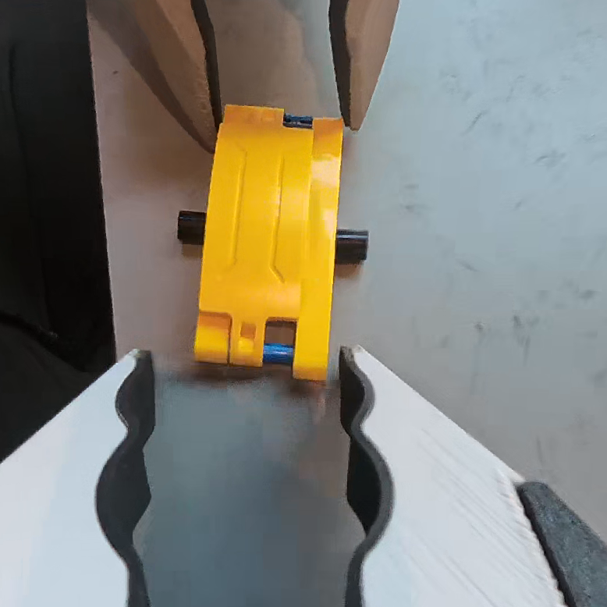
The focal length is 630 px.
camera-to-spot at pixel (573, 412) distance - 15.5 cm
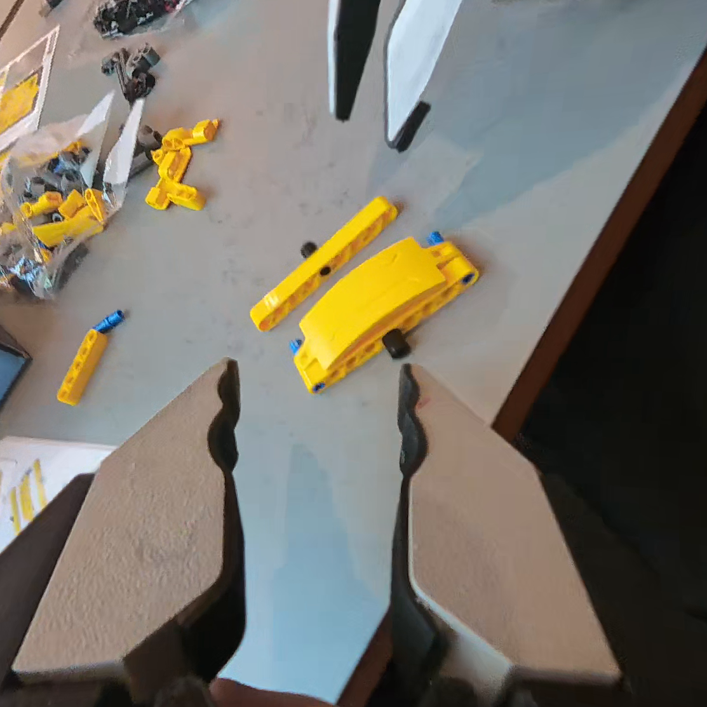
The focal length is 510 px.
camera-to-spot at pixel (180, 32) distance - 34.7 cm
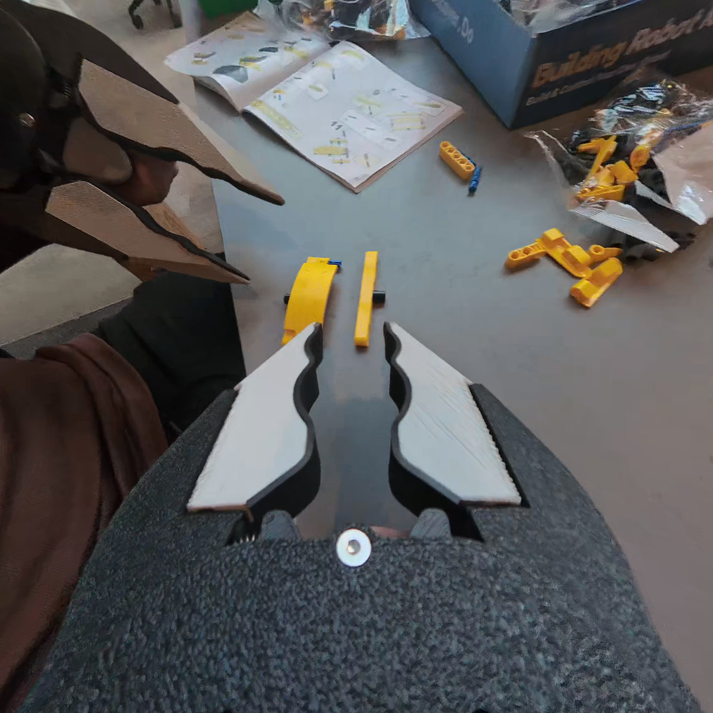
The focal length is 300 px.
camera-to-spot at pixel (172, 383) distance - 29.9 cm
